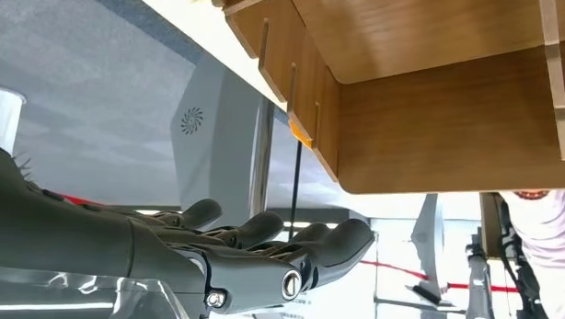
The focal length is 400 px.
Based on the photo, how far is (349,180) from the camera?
202 mm

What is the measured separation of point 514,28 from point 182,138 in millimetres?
1112

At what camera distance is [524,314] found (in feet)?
5.263

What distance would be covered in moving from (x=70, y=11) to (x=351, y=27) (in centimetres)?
175.4

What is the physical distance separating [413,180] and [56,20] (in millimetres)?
1916

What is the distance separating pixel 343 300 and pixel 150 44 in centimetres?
445.3

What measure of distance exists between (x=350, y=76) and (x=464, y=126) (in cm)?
6.1

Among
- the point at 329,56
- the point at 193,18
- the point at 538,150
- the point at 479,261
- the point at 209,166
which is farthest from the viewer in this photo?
the point at 479,261

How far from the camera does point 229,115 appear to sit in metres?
1.204

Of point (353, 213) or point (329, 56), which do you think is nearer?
point (329, 56)

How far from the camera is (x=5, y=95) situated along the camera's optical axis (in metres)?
2.479

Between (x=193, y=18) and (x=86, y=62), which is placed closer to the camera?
(x=193, y=18)

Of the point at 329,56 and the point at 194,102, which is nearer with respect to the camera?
the point at 329,56

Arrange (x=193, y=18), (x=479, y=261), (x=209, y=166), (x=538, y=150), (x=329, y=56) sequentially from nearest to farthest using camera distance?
(x=538, y=150), (x=329, y=56), (x=193, y=18), (x=209, y=166), (x=479, y=261)

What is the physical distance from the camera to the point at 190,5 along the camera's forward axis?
0.280m

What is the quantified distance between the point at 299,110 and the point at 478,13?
3.28 inches

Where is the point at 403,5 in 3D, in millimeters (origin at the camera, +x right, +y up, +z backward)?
(51, 66, -171)

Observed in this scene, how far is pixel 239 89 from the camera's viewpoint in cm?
124.8

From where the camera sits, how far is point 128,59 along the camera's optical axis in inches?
75.99

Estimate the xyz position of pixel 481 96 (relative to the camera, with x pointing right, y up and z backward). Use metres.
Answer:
(0.087, 0.028, -0.179)

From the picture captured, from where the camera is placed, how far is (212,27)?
306mm

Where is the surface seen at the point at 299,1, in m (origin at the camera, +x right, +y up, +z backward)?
(0.008, 0.073, -0.179)

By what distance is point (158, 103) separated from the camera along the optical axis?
2.428 metres
